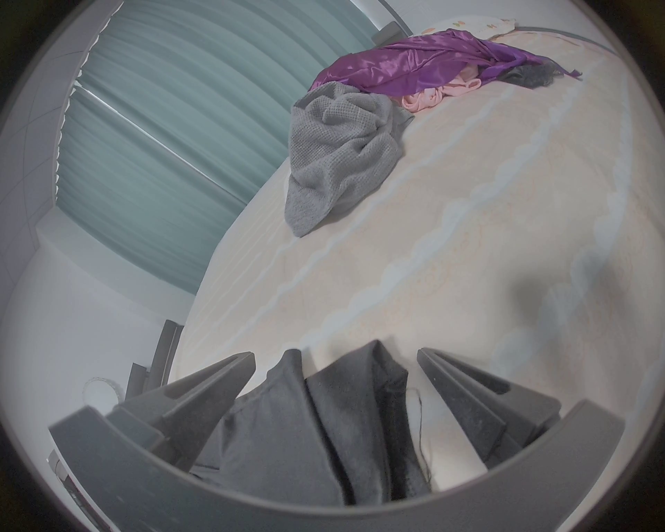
| viewer distance to pixel <402, 118> (mm) | 202 |
| distance from pixel <352, 334> to pixel <402, 118> (mm) | 286 |
| pixel <418, 304> camera range (mm) | 96 |
| lens-to-pixel <394, 338> distance (mm) | 97 |
